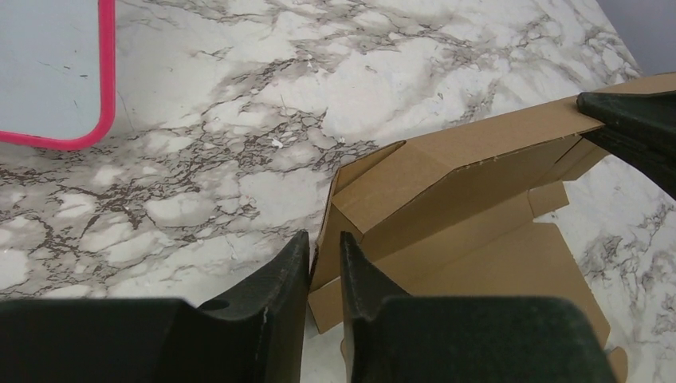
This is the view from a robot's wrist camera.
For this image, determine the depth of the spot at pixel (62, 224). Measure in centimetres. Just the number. 19.3
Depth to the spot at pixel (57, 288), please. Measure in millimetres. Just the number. 183
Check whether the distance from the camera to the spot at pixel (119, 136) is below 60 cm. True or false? true
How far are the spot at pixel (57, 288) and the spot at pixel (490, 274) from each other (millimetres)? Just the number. 297
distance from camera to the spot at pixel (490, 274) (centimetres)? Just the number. 28.9
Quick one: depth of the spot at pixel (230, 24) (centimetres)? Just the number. 28.4
